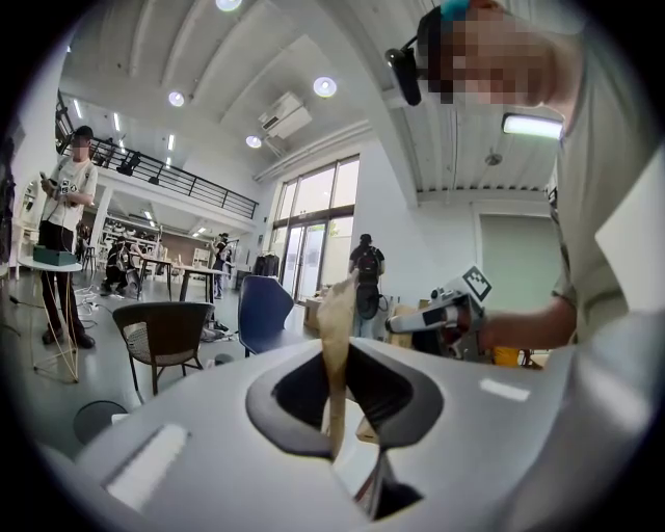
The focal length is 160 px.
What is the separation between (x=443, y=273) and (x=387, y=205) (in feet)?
5.49

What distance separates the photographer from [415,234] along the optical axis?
8.528ft

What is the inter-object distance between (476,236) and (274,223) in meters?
5.57

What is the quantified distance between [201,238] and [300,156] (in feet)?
21.08

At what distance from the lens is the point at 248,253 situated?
17.616ft

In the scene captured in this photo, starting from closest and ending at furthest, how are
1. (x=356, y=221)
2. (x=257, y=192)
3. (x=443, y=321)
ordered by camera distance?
(x=443, y=321) < (x=356, y=221) < (x=257, y=192)

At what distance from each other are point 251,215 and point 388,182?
5.09m

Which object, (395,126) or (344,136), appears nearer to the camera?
(395,126)

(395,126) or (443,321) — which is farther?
(395,126)

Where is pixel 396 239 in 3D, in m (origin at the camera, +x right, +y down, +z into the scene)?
(1.131, -0.470, 2.768)

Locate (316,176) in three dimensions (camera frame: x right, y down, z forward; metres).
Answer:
(-0.620, -2.937, 4.753)

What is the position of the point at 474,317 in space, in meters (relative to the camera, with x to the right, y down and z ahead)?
(0.210, 0.080, 0.184)

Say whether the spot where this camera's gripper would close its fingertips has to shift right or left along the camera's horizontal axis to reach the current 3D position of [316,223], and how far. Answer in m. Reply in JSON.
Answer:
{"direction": "left", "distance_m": 0.541}

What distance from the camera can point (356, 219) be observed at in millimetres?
3270

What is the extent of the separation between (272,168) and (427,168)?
16.951 ft

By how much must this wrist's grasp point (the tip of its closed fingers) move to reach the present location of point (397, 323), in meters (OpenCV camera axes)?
(0.084, 0.033, 0.104)

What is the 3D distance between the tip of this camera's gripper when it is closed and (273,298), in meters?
1.10

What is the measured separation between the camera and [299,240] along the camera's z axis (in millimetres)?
4673

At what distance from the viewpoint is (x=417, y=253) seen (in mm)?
2542

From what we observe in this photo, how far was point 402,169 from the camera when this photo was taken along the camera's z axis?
5.769 ft

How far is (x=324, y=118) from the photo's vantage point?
341.5cm

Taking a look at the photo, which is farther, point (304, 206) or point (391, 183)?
point (304, 206)

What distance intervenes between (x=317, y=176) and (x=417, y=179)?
11.445ft

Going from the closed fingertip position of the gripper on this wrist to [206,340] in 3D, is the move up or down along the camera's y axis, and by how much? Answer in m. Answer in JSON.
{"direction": "down", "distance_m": 0.769}

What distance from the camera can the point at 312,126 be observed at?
372.7 centimetres

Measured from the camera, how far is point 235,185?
4.87m

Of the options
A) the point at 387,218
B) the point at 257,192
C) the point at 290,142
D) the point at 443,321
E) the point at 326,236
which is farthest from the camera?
the point at 257,192
